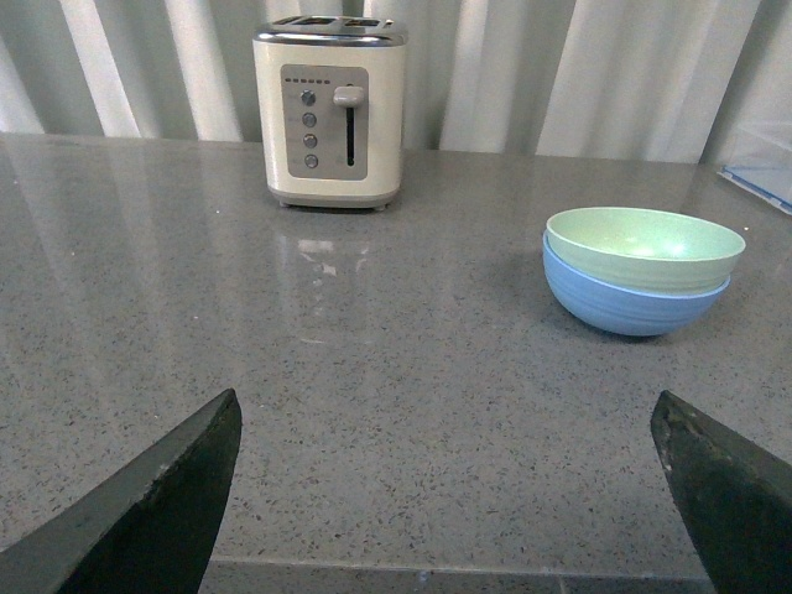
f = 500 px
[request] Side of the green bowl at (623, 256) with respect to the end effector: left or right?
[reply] right
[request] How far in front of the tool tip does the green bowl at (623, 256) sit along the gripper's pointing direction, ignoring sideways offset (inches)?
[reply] approximately 8.5 inches
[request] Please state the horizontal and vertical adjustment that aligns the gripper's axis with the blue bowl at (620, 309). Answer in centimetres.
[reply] 14.8 centimetres to the right and 10.5 centimetres down
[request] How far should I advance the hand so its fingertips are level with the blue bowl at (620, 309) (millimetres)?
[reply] approximately 217 millimetres
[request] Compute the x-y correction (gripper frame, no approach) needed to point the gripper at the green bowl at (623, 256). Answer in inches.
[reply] 5.5 inches to the right and 2.5 inches down
